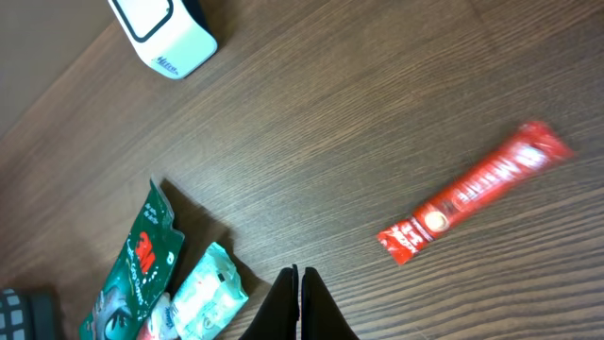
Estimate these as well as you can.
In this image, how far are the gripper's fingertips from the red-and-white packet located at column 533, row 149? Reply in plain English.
Distance is 8.9 inches.
